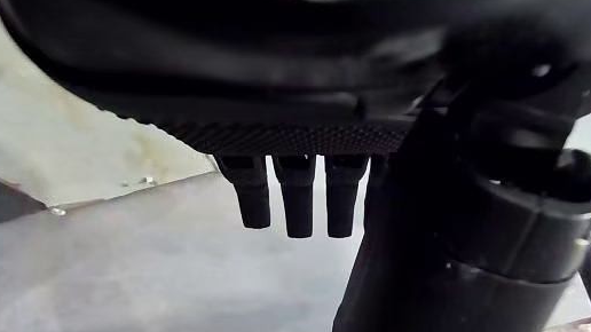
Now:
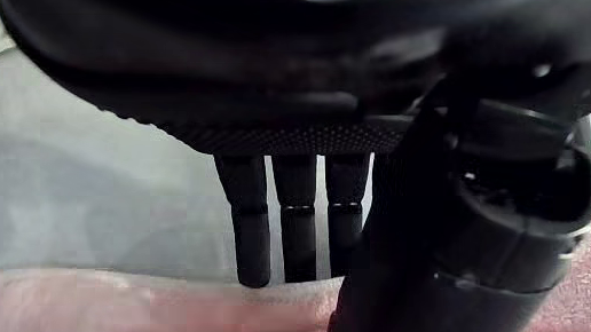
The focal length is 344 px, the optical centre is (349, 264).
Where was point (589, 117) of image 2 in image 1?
out of view
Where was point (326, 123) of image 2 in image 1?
on the gripper
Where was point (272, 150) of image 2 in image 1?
on the gripper
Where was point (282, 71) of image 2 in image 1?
on the gripper
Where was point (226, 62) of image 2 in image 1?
on the gripper
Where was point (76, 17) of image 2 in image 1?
on the gripper
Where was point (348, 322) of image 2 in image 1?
on the gripper
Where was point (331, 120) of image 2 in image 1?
on the gripper
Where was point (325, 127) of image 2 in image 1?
on the gripper
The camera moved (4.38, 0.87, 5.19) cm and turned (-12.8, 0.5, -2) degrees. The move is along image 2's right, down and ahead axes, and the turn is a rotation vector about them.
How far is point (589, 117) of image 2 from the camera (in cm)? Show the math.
In image 1: out of view, so can't triangulate
Depth by eye ≈ 19.0 cm
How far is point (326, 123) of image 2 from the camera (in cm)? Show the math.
In image 1: it moves with the camera, so can't triangulate
Depth by eye ≈ 6.2 cm
